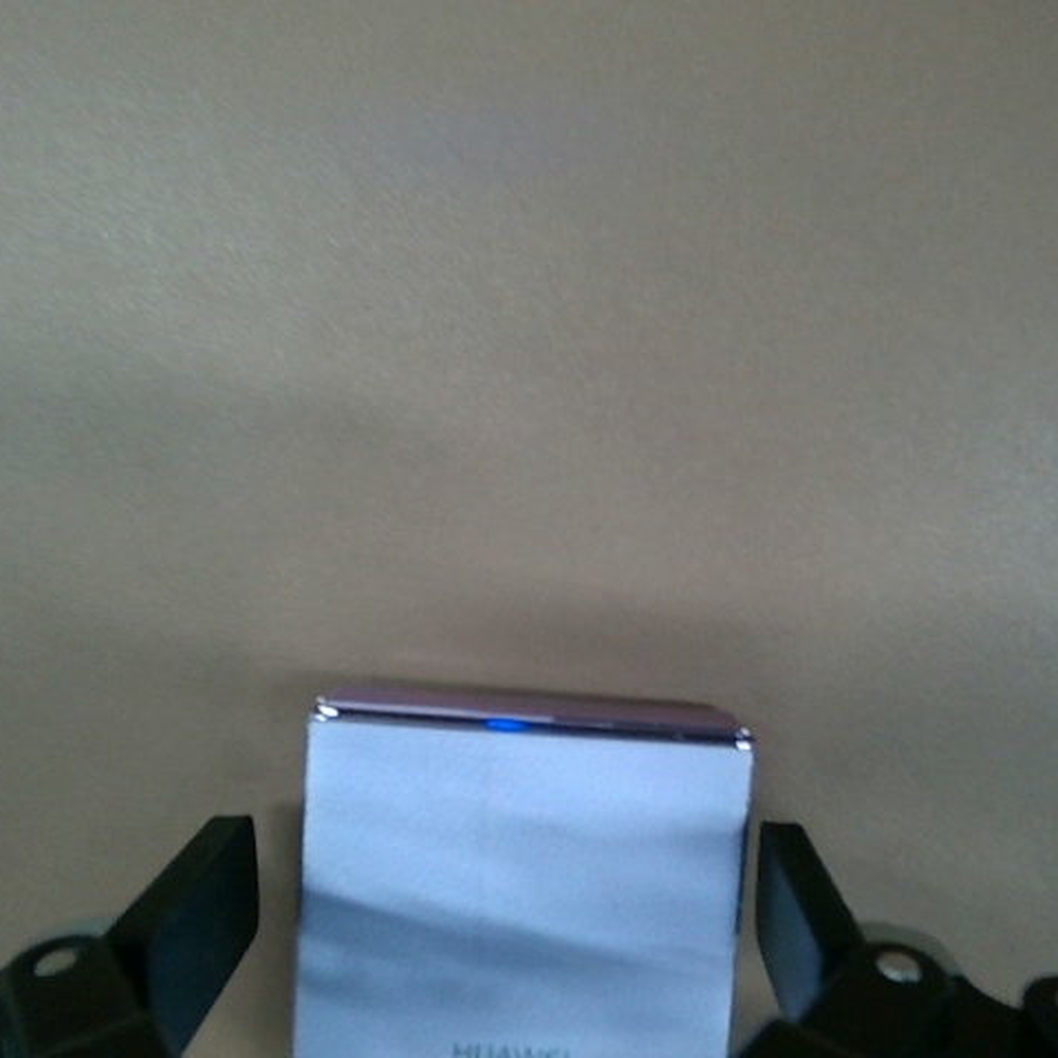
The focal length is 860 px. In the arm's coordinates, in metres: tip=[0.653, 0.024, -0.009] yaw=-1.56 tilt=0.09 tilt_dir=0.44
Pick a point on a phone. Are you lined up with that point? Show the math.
Phone: pixel (514, 880)
Spot straight below the gripper: (515, 842)
Error right in the picture ≈ 0.002 m
Error up in the picture ≈ 0.001 m
Picture right, in the arm's axes = (cos(yaw), sin(yaw)) = (cos(-1.56), sin(-1.56)) = (0.011, -1.000)
Picture up, in the arm's axes = (-sin(yaw), cos(yaw)) = (1.000, 0.011)
Move = error right × picture right + error up × picture up = 0.002 × (0.011, -1.000) + 0.001 × (1.000, 0.011) = (0.001, -0.002) m
Target = tip + move = (0.653, 0.024) + (0.001, -0.002) = (0.654, 0.022) m
Length of the move = √(0.001² + (-0.002)²) = 0.002 m
Lined up (within 0.02 m)? 0.002 < 0.02, so yes
